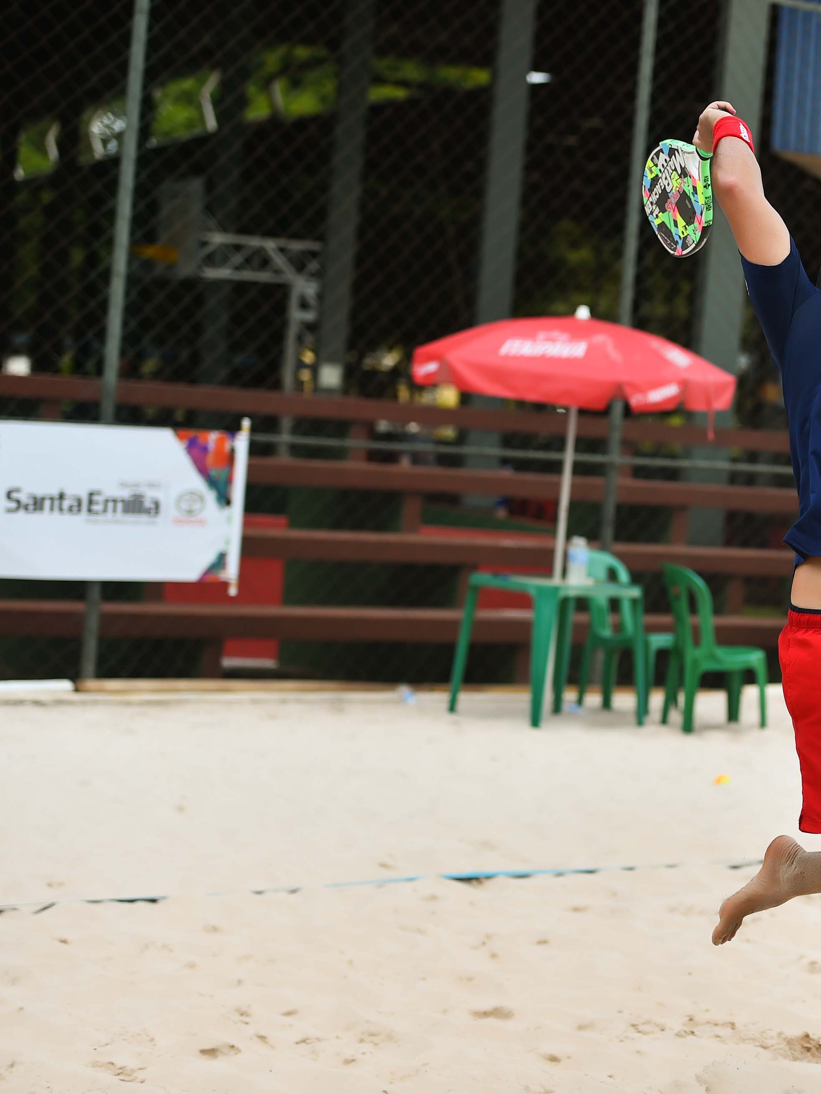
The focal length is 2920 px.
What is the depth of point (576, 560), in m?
15.96
